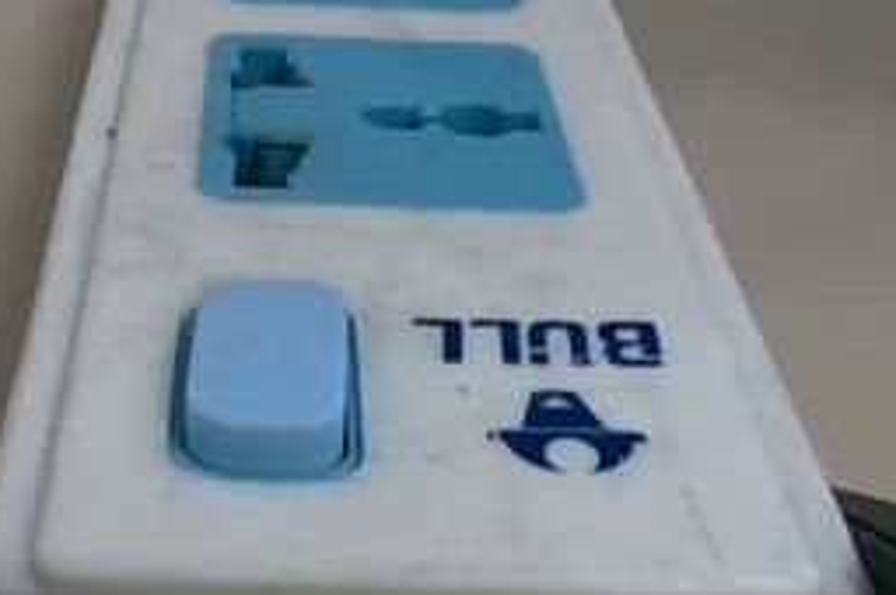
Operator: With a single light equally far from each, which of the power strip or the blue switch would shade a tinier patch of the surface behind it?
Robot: The blue switch.
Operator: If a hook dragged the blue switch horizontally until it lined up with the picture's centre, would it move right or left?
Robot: Right.
